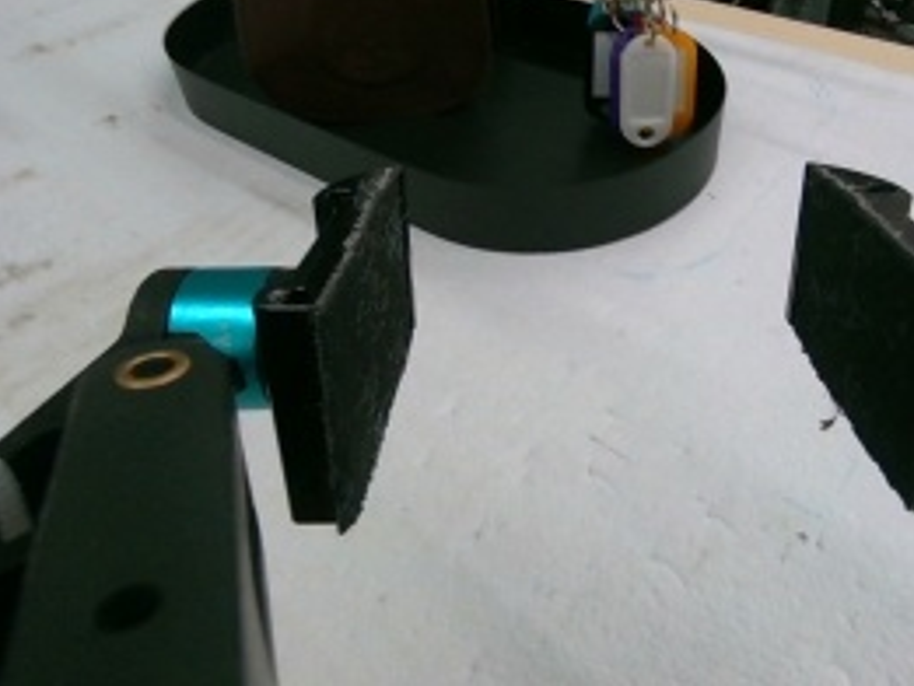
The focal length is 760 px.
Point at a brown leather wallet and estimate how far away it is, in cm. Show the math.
Pixel: (365, 8)
Endpoints: (236, 24), (492, 19)
Size in the image = sqrt((492 - 236)^2 + (24 - 19)^2) = 256 px
Real size ≈ 10.9 cm
Depth = focal length * real size / size in the image = 760 * 10.9 / 256 = 32.4 cm
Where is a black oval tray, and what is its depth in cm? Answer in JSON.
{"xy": [485, 152], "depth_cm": 33.6}
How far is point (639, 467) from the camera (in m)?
0.213
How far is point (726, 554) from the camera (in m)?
0.192
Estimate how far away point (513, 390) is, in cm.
23.6
